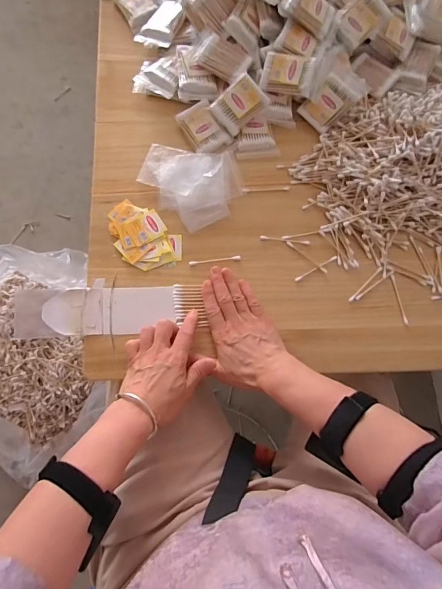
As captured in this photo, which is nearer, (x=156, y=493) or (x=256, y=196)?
(x=156, y=493)

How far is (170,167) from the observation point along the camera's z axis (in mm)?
526

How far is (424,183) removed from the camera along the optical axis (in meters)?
0.532

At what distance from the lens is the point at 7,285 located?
0.830 m

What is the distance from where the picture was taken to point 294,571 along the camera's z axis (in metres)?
0.249

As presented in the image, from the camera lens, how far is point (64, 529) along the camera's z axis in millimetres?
310

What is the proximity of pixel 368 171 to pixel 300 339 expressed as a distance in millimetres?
249

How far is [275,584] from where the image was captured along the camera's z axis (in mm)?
244

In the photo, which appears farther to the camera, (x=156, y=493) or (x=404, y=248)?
(x=404, y=248)

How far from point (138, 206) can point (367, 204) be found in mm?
320

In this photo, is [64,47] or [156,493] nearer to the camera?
[156,493]

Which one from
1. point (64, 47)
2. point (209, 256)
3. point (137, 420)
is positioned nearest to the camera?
point (137, 420)

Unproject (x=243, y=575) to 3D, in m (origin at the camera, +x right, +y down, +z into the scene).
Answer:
(0.013, 0.170, 0.248)

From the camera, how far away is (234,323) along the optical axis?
0.486 meters

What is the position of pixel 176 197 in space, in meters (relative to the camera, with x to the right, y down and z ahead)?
(-0.063, -0.139, 0.520)

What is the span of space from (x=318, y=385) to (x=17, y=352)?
64.9 cm

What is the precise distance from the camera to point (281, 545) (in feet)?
0.896

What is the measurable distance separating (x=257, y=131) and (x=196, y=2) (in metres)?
0.203

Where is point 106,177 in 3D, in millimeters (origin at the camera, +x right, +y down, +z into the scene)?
(-164, -170, 525)

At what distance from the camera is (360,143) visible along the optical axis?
21.75 inches

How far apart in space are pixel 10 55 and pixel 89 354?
45.05 inches

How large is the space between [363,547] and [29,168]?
1.124m

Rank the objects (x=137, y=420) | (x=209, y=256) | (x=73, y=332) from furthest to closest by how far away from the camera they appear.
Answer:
(x=209, y=256) > (x=73, y=332) > (x=137, y=420)
